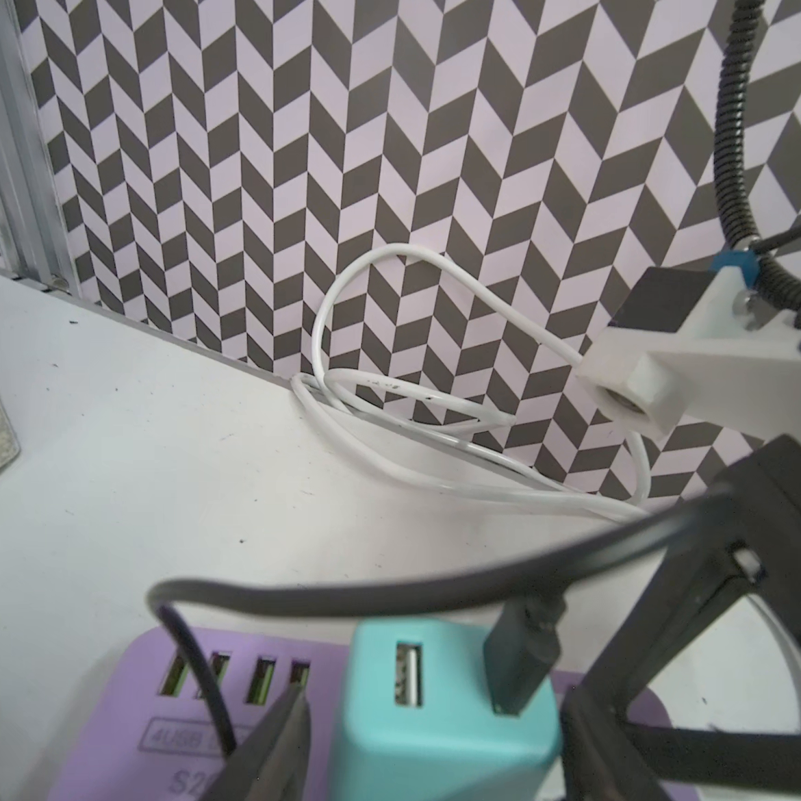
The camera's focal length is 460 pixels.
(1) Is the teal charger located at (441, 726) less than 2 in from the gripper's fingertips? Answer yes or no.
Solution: Yes
